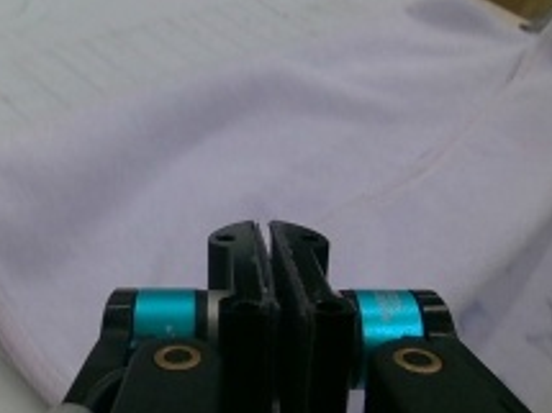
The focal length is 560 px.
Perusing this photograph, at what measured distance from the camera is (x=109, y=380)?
70mm

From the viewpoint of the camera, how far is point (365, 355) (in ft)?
0.266

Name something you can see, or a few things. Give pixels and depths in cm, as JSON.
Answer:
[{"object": "towel", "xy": [242, 129], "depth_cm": 25.2}]

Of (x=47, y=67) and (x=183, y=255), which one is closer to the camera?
(x=183, y=255)

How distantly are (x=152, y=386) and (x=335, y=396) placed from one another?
0.091 feet

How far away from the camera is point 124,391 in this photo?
62 mm

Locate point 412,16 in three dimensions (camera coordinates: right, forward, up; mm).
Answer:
(92, 408, 130)

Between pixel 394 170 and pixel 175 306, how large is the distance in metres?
0.199

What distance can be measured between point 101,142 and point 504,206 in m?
0.155

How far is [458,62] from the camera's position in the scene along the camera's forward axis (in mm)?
377

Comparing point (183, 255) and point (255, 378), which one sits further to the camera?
point (183, 255)

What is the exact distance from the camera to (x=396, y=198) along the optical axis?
220 millimetres

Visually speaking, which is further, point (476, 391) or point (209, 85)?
point (209, 85)

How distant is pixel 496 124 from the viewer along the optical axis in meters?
0.276

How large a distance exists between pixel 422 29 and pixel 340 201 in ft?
0.703

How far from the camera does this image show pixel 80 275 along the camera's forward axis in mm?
166

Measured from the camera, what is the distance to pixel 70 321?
0.507 feet

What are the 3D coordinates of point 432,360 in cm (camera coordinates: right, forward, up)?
(2.0, 7.5, -2.0)
